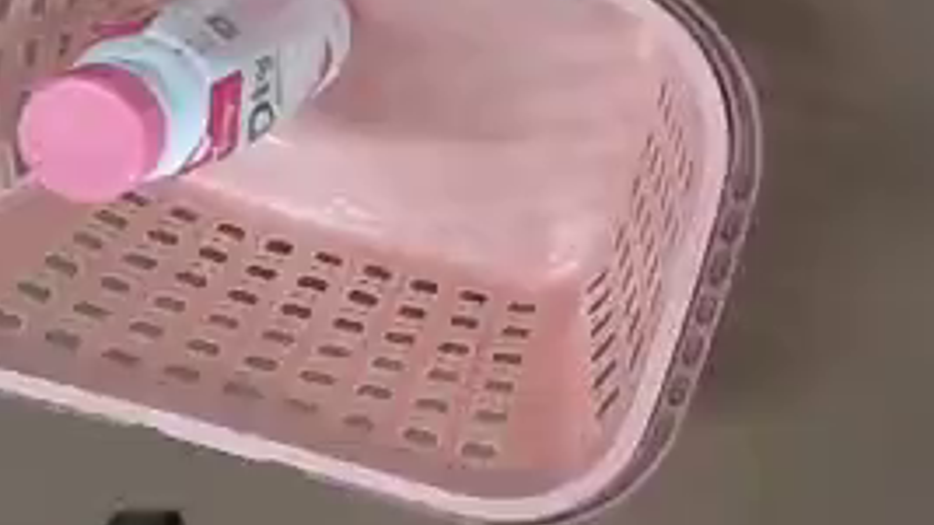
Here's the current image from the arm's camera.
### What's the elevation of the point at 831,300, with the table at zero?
0.000 metres.

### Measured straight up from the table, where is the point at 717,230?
0.176 metres.

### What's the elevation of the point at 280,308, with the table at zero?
0.076 metres.

